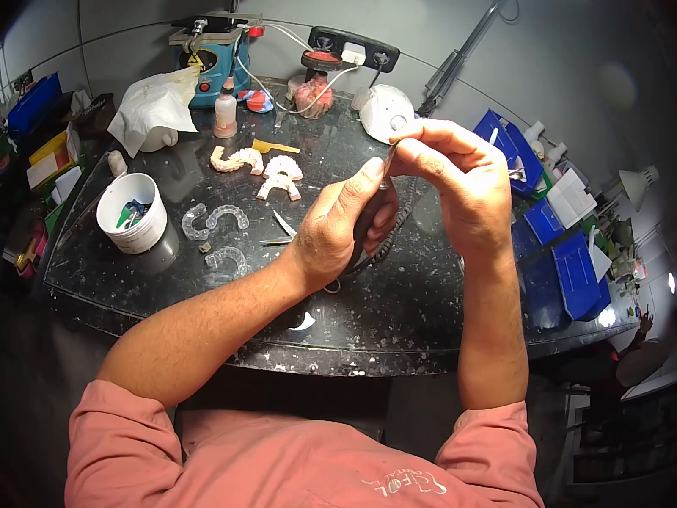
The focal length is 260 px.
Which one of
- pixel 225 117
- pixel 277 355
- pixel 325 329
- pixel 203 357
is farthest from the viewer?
pixel 225 117

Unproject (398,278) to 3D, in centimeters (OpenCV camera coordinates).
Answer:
(8.6, 3.5, 36.9)

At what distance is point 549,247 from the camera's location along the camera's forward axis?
0.544 meters

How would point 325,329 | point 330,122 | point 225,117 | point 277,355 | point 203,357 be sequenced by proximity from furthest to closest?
point 330,122, point 225,117, point 325,329, point 277,355, point 203,357

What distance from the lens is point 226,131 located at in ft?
1.267

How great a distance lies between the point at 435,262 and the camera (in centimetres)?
40.3

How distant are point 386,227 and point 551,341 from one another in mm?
516

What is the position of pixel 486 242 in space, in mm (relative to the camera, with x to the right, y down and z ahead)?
(114, -9, 178)

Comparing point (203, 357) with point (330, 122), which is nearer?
point (203, 357)

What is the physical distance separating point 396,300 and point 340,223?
0.203 m

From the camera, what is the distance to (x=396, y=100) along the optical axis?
465 mm

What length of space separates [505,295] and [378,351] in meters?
0.177

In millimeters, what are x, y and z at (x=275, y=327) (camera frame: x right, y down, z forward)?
(-75, 87, 294)

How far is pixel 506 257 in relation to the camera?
0.187 meters

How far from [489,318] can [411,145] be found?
6.92 inches

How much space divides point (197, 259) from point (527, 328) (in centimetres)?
58.4

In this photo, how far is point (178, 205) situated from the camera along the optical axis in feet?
1.059

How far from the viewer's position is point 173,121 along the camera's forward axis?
0.291 meters

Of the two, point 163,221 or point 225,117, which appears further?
point 225,117

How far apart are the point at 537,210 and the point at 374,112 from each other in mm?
480

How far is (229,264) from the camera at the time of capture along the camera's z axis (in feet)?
1.016

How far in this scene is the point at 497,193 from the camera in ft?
0.533

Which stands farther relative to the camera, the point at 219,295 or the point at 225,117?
the point at 225,117
